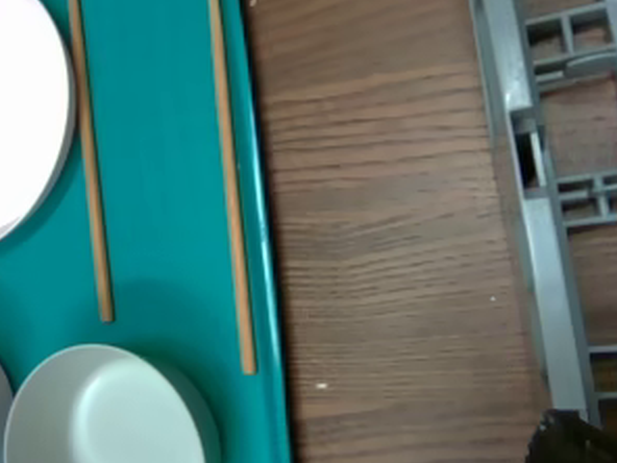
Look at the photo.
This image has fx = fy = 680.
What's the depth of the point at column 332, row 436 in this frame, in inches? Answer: It's roughly 13.8 in from the lens.
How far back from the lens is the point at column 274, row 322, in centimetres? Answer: Its depth is about 34.4 cm.
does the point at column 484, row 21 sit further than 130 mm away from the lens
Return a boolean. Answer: true
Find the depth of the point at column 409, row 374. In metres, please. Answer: Estimated at 0.341 m.
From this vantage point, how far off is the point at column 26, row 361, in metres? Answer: Its depth is about 0.402 m.
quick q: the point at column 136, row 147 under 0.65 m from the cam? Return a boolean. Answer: true
